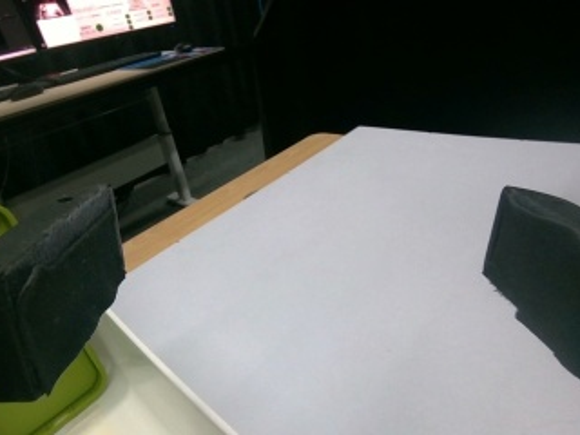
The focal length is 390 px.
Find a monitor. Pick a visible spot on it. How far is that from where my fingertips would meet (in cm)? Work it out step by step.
Where the fingertips would meet: pixel (310, 224), depth ≈ 11.2 cm
Monitor: pixel (71, 22), depth ≈ 148.4 cm
Ahead = object depth − fingertip depth = 148.4 − 11.2 = 137.2 cm
Right of the fingertips ≈ -78.4 cm
Down from the fingertips ≈ -74.5 cm
Distance = √(ahead² + right² + down²) = √(137.2² + (-78.4)² + (-74.5)²) = 174.7 cm
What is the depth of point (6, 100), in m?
1.228
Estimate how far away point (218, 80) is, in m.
2.473
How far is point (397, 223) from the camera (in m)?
0.413
